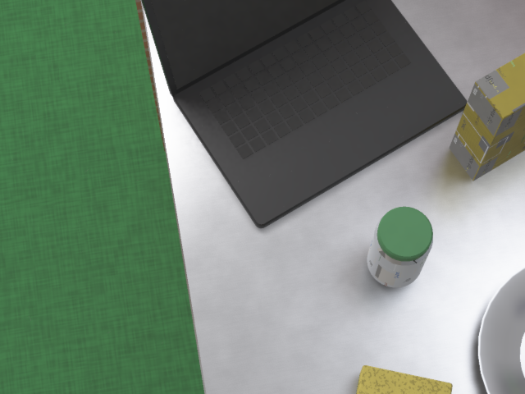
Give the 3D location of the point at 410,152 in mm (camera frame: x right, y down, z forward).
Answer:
(193, -58, 1528)

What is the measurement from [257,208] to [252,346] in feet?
0.581

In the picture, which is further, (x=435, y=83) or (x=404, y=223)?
(x=435, y=83)

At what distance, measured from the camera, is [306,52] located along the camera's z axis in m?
1.564

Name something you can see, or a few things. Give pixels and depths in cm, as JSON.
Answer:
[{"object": "laptop", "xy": [298, 90], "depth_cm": 154.5}]

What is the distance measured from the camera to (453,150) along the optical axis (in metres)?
1.521

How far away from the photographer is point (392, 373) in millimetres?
1386

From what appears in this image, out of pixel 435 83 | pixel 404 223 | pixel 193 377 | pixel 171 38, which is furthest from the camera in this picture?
pixel 193 377

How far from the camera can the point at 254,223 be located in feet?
4.883

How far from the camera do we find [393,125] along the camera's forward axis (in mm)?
1528

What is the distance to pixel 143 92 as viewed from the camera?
2415 millimetres

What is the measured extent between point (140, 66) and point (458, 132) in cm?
110.0

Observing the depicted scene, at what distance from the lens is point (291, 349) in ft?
4.712

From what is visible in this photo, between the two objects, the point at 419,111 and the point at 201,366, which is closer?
the point at 201,366

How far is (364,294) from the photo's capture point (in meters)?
1.461

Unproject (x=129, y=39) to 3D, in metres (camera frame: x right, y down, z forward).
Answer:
(-0.280, -0.330, 2.457)

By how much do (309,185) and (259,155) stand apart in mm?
77

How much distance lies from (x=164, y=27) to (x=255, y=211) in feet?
0.843
